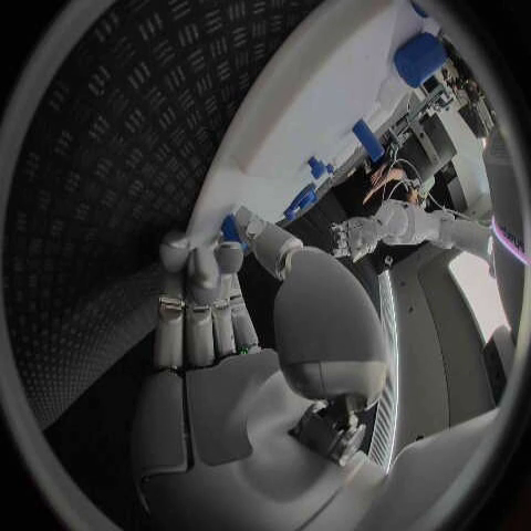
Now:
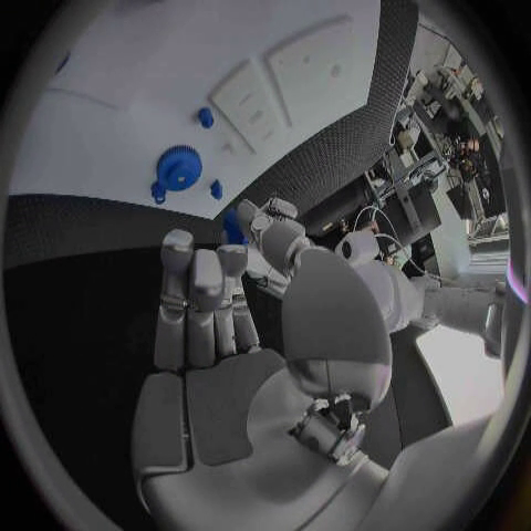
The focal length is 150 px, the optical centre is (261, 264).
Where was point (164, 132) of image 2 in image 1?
[306, 181]
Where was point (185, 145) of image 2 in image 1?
[310, 182]
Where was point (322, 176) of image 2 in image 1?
[360, 152]
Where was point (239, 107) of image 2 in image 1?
[342, 156]
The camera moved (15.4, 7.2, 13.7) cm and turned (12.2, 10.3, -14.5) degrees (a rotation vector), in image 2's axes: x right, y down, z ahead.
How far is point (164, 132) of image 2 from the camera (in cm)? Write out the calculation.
Same point in image 1: (306, 181)
Lens distortion: too large to triangulate
Depth ≈ 11.6 cm
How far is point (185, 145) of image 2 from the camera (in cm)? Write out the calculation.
Same point in image 1: (310, 182)
Lens distortion: too large to triangulate
Depth ≈ 14.5 cm
